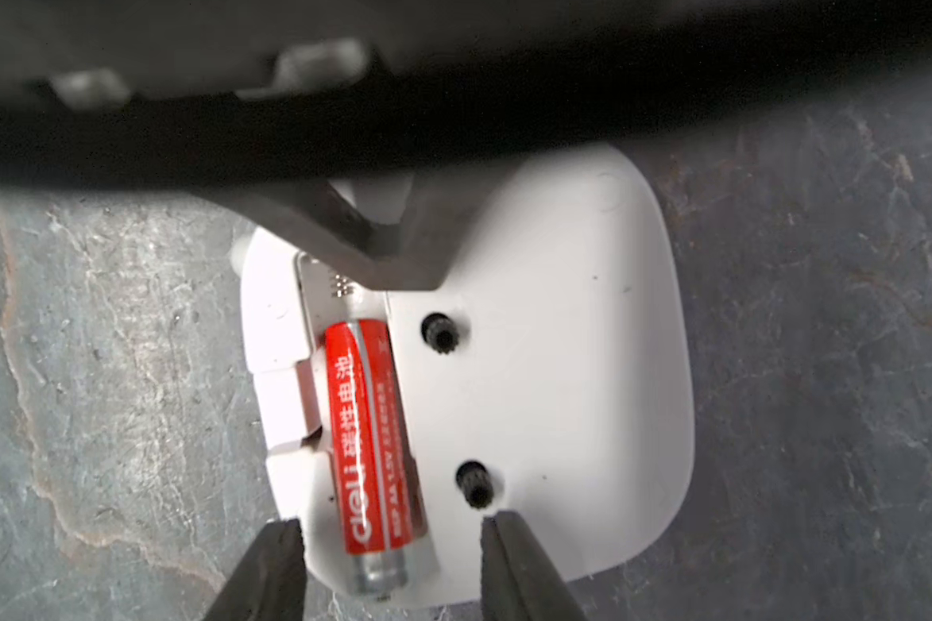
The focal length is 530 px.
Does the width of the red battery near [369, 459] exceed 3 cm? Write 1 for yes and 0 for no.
0

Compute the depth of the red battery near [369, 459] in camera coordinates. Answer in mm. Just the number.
108

